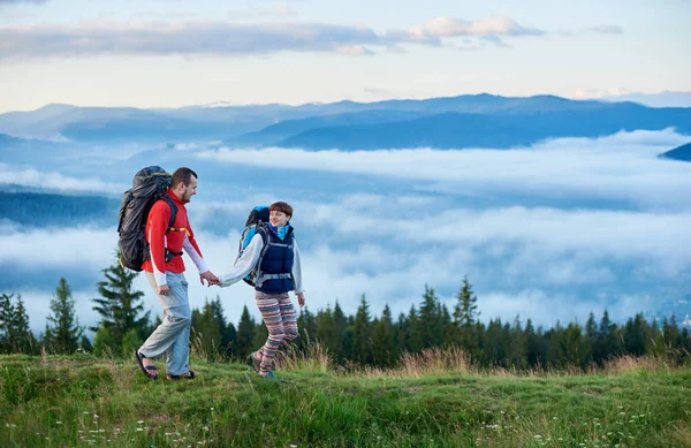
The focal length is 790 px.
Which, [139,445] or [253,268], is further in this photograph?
[253,268]

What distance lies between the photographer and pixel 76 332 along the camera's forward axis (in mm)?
52656

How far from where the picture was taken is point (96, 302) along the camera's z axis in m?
57.7

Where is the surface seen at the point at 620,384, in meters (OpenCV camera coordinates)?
(3.75, 2.19, 10.80)

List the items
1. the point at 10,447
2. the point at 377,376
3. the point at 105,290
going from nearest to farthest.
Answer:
1. the point at 10,447
2. the point at 377,376
3. the point at 105,290

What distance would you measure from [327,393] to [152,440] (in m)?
2.46

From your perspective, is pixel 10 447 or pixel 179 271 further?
pixel 179 271

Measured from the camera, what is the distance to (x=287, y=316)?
978 cm

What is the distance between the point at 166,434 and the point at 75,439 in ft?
3.00

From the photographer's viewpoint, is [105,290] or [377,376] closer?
[377,376]

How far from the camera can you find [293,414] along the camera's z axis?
28.6ft

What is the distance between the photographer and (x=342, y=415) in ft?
29.0

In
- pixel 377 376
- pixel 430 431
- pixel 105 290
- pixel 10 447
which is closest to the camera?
pixel 10 447

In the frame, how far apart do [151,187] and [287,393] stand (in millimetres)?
2847

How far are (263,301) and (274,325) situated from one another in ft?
1.12

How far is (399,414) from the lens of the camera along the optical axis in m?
9.35

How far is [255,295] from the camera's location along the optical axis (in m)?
9.59

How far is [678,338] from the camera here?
77.2 m

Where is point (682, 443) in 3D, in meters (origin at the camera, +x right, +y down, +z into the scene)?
(3.46, 2.26, 8.12)

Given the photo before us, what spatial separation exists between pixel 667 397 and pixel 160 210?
21.7 ft

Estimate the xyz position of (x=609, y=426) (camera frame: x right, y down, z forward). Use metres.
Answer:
(2.93, 2.25, 8.76)

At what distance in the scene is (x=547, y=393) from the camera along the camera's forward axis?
10.1 m

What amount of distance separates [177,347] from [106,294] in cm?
4893
